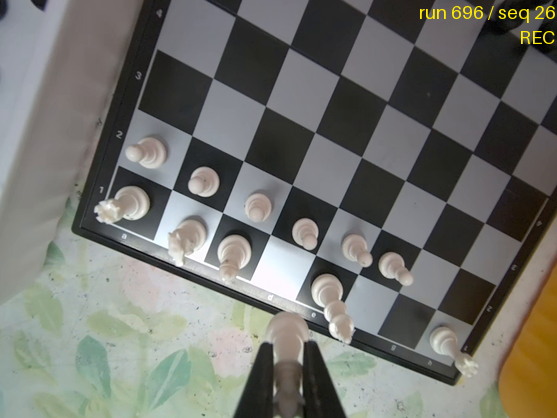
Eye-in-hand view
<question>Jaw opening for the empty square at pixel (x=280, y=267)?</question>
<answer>Roughly 0.031 m.</answer>
